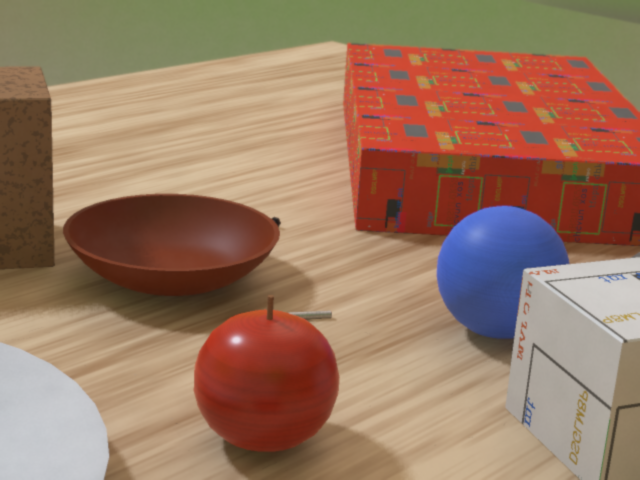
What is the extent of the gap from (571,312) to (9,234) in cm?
31.6

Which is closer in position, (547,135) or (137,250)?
(137,250)

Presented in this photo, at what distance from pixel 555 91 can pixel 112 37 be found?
148.74 inches

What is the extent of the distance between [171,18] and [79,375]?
14.699ft

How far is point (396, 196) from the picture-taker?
736 mm

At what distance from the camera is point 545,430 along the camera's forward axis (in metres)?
0.513

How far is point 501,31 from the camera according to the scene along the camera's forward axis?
16.636 feet

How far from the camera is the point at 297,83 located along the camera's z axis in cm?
108.9

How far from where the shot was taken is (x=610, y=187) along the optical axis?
735 mm

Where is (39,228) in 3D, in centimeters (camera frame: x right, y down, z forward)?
(-15.2, -0.6, 65.2)

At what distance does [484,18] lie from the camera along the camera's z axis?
17.481 ft

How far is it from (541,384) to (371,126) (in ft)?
0.981

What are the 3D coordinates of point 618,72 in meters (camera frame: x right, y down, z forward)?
(1.109, -0.622, 4.466)

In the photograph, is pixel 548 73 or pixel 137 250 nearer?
pixel 137 250

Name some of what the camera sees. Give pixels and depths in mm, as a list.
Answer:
- bowl (171, 242): 692 mm

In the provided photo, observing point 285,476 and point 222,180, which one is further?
point 222,180

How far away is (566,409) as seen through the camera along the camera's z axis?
0.496 meters

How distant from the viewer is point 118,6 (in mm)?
5065
